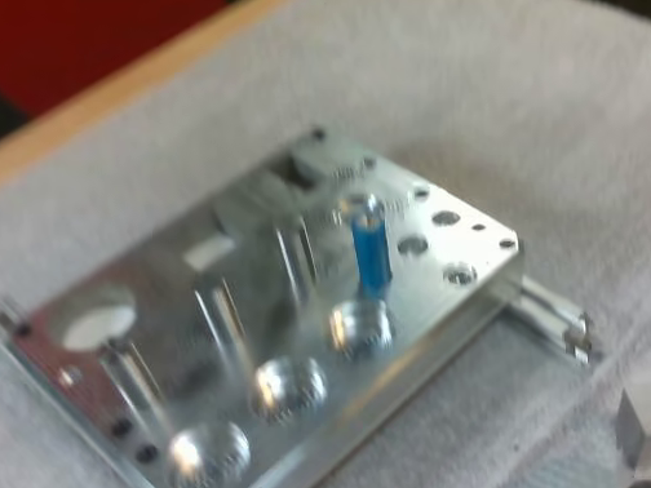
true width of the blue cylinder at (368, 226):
0.017m
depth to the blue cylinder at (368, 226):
0.398m
